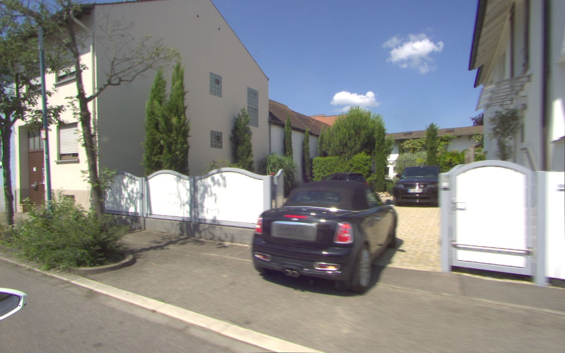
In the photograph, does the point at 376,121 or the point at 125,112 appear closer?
the point at 125,112

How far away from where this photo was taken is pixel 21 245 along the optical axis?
5.37m

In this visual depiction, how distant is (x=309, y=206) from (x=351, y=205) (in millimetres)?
608

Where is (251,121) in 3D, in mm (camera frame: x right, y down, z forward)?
(-1729, -3235, 16050)

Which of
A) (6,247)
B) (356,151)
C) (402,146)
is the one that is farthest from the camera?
(402,146)

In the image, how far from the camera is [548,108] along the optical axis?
5.26 meters

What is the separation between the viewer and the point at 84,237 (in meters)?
4.86

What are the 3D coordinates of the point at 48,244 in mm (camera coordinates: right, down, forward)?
(-4101, 1060, 5066)

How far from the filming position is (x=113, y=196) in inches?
358

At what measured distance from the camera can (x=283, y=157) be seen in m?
16.8

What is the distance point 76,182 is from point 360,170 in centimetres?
1536

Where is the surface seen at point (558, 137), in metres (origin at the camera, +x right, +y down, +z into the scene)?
(4.87, -0.75, 5.11)

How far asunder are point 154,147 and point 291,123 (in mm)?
10242

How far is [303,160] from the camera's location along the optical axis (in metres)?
20.6

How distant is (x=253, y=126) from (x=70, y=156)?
8499mm

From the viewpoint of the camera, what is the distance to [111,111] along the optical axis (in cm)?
972

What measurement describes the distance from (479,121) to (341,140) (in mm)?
43129

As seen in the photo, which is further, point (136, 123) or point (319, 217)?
point (136, 123)

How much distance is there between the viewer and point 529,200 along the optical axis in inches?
154

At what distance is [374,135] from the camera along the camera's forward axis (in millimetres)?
20457

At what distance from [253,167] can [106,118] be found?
6584 millimetres

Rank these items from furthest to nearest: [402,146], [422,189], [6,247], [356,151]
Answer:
[402,146], [356,151], [422,189], [6,247]
